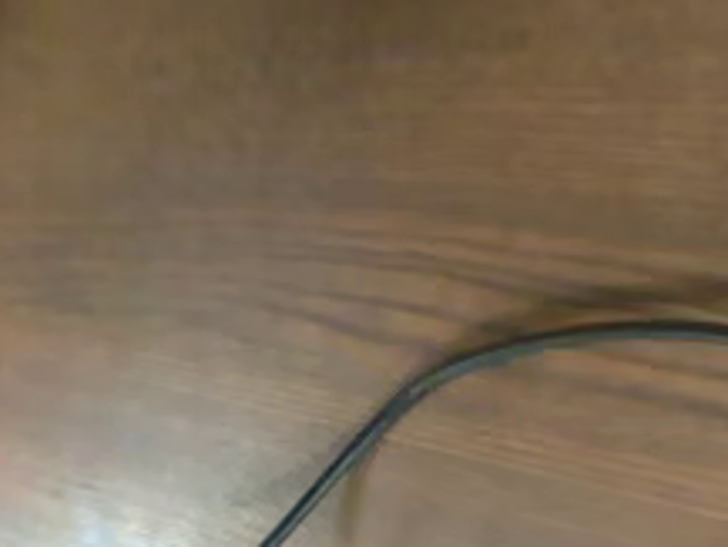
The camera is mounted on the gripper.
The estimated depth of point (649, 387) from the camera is 273 millimetres.
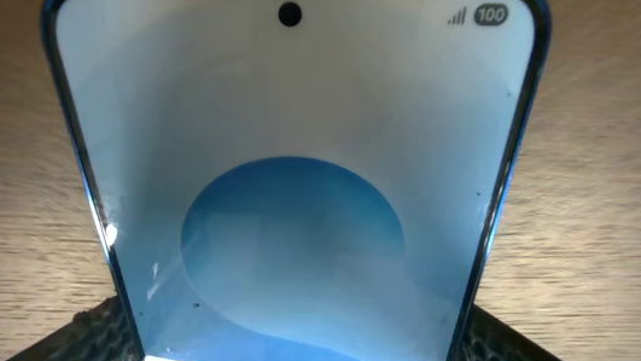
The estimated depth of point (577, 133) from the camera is 94 millimetres.
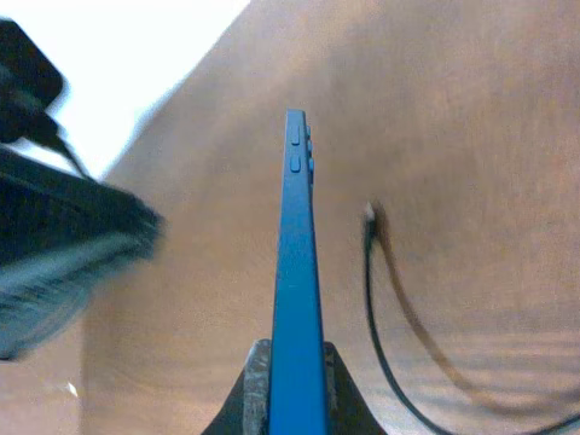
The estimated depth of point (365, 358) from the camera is 263 millimetres.
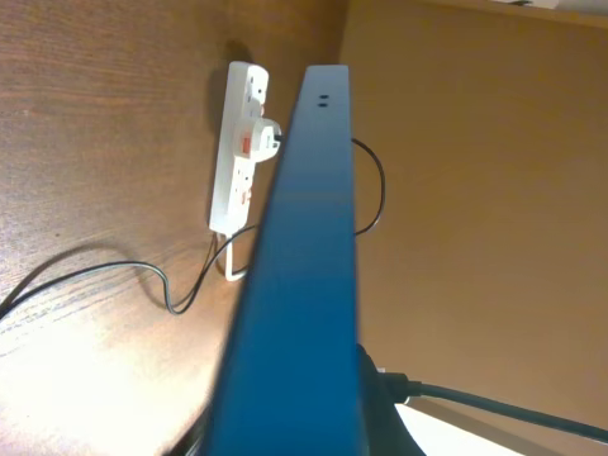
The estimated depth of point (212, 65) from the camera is 440 millimetres.
